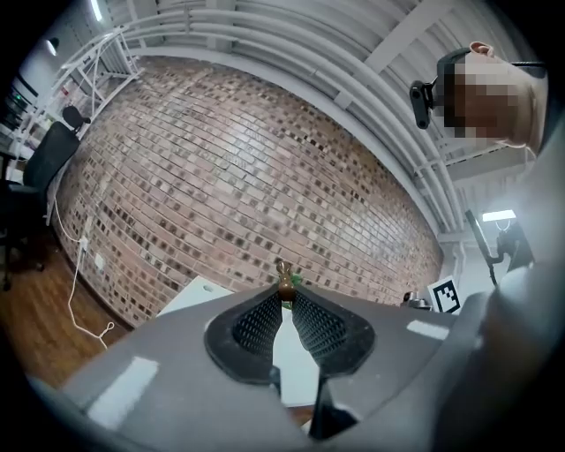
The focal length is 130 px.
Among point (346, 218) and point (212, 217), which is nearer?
point (212, 217)

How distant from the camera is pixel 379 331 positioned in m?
0.039

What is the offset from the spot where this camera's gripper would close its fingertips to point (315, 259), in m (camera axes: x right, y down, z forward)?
(0.205, 0.194, 0.764)

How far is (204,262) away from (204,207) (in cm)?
32.2

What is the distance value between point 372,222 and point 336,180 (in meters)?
0.497

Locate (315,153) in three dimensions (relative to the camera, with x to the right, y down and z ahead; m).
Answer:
(0.240, -0.534, 0.937)

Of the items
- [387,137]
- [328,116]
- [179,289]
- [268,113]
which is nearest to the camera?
[179,289]

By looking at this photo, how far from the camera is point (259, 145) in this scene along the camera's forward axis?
2.682 feet

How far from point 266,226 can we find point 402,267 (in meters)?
1.567

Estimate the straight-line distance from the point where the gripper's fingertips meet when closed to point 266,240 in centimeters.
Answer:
69.3

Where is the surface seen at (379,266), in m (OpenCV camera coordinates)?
(0.882, 0.404, 1.054)

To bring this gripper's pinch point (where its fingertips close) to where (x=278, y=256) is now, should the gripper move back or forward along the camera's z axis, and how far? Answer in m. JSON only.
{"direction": "forward", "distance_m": 0.695}

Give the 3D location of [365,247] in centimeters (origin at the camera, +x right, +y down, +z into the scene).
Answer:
(68.9, 21.0, 101.3)

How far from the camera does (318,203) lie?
2.980 feet

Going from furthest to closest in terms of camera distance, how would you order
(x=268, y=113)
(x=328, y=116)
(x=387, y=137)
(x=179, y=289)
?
(x=387, y=137) → (x=328, y=116) → (x=268, y=113) → (x=179, y=289)

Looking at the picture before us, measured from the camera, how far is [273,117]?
0.862m

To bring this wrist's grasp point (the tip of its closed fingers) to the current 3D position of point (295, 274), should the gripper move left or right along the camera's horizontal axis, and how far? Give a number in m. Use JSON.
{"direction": "right", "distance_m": 0.064}

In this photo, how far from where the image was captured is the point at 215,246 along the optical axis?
2.322 feet

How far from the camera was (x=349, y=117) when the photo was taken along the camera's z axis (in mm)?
1101

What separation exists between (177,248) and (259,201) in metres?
0.568

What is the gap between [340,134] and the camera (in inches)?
40.72

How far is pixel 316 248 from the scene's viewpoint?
88.1cm

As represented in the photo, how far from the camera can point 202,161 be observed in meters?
0.710

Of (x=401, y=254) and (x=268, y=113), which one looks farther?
(x=401, y=254)

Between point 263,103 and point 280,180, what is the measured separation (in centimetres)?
69.2

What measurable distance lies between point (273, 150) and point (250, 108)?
1.395 feet

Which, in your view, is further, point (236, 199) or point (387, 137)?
point (387, 137)
